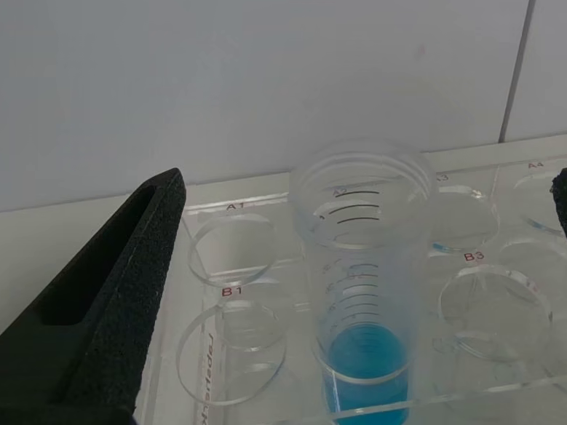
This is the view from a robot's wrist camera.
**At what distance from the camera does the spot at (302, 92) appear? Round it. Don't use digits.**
Twenty-five centimetres

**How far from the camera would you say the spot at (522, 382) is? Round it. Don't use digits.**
Eighteen centimetres

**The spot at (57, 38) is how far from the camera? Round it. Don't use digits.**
Twenty-two centimetres

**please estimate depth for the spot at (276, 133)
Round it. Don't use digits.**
Twenty-seven centimetres

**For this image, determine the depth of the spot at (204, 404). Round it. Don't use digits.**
Nineteen centimetres

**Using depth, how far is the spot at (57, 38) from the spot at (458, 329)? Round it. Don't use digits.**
Twenty-two centimetres

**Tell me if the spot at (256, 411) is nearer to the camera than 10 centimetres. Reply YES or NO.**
NO

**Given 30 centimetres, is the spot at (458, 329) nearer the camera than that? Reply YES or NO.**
YES

